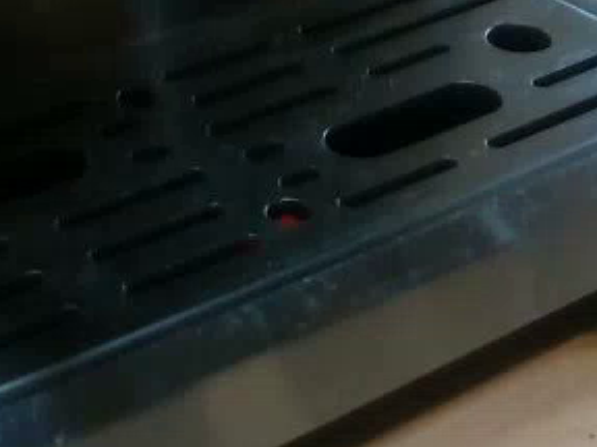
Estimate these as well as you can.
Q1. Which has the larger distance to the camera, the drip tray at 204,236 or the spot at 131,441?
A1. drip tray at 204,236

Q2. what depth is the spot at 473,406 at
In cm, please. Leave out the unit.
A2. 33.3

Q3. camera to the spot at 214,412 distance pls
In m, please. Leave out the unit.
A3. 0.265

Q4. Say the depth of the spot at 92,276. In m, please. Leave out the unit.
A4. 0.278

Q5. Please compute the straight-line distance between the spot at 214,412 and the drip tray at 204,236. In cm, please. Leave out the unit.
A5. 4.6

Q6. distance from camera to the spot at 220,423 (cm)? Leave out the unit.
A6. 26.8

